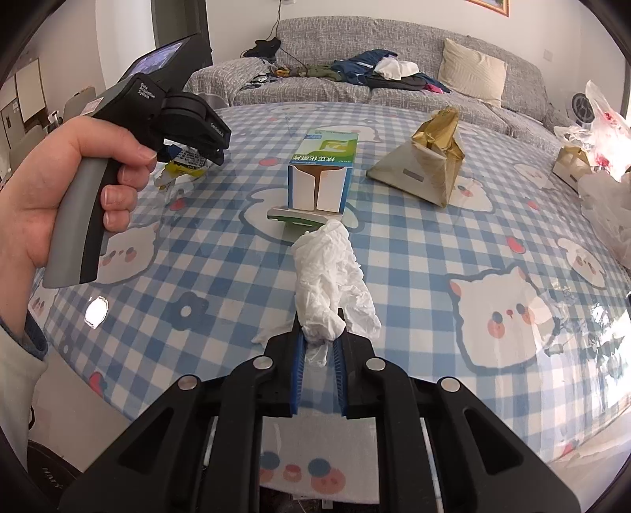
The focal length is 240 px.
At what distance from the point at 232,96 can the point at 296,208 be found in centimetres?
107.4

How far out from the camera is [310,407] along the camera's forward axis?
10.8 cm

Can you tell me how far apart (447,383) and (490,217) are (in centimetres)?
21.1

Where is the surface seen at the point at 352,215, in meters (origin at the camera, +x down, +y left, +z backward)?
(-0.035, -0.026, -0.203)

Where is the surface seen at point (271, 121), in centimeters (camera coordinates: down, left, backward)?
(-24.4, 9.0, -38.5)

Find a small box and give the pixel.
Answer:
[571, 166]

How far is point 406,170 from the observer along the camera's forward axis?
0.654ft

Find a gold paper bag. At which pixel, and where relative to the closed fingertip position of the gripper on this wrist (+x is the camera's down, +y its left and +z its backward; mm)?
[429,166], offset (-114, -92, -55)

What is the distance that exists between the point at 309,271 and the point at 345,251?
0.078ft

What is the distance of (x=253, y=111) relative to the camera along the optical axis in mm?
452

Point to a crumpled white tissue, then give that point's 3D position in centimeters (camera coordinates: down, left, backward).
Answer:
(331, 284), at (1.2, -0.4, -10.4)

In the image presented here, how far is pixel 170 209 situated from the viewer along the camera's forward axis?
8.77 inches

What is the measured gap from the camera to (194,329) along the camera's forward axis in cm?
13.6

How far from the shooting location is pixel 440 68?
1015mm

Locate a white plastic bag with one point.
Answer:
(607, 173)

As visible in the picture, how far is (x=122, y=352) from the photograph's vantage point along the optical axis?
0.120 metres

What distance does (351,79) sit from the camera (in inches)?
35.26

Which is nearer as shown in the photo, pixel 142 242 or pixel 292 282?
pixel 292 282

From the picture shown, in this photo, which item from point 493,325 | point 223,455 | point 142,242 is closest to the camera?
point 223,455

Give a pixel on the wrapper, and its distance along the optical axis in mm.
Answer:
[185,161], 208 mm

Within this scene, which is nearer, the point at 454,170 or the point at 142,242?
the point at 142,242

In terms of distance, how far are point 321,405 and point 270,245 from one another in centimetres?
11.9
